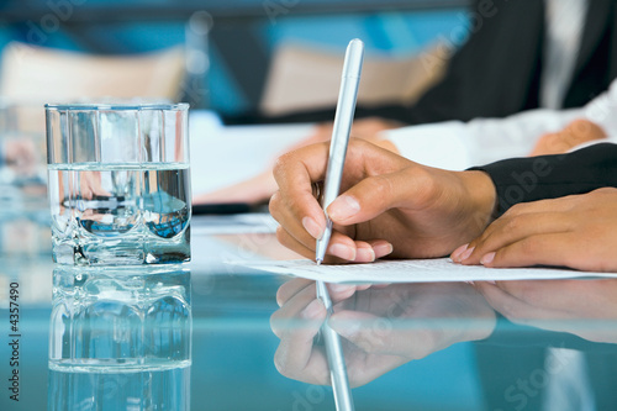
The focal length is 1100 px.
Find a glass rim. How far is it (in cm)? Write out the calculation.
Pixel: (116, 106)
Edges: (45, 106), (189, 106)
Size in the image = 189 - 45 = 144 px
Physical size ~ 8.0 cm
Distance from the camera = focal length * physical size / size in the image = 1100 * 8.0 / 144 = 61.1 cm
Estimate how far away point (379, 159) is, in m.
0.663
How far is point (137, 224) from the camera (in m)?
0.611
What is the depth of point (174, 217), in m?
0.616
